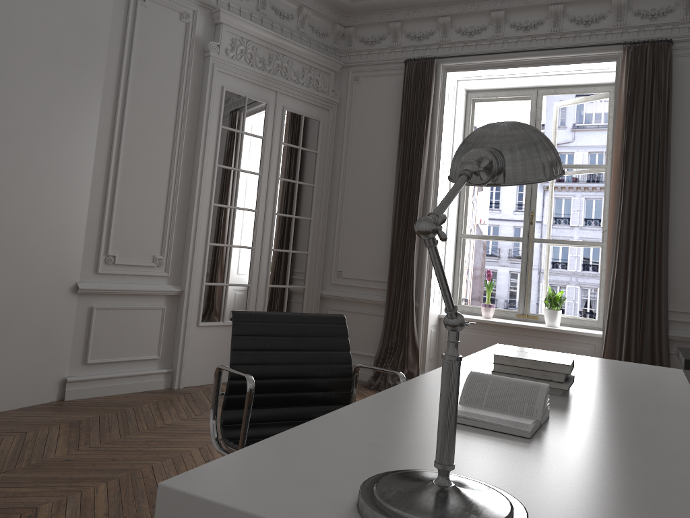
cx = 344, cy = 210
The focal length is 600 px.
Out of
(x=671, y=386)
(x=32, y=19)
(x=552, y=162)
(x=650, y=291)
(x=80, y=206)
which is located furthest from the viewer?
(x=650, y=291)

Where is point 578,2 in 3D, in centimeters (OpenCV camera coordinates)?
(203, -181, 517)

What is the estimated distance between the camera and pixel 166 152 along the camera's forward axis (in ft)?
15.6

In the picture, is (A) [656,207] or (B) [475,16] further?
(B) [475,16]

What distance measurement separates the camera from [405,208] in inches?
223

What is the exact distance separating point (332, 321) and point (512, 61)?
12.8 ft

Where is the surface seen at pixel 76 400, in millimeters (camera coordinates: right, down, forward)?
(-1873, 1327, 4154)

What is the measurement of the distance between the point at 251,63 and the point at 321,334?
11.7 ft

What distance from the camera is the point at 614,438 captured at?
1.52m

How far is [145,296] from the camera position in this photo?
4.62m

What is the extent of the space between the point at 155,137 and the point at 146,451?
2.39 meters

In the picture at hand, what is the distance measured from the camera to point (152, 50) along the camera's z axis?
4647 millimetres

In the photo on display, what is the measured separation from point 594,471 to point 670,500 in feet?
0.51

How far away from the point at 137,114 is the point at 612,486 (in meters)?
4.20

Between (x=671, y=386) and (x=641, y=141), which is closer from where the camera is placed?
(x=671, y=386)

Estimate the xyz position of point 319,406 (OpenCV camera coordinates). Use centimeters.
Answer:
(-10, 74, 225)

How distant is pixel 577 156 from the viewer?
8476 mm

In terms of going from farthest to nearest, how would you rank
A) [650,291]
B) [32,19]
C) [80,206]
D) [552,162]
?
[650,291]
[80,206]
[32,19]
[552,162]

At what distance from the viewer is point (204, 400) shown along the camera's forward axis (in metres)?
4.46

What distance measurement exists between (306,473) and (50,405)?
359 cm

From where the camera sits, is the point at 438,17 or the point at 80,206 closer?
the point at 80,206

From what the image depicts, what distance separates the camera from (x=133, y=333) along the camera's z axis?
454 cm

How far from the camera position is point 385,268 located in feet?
18.9
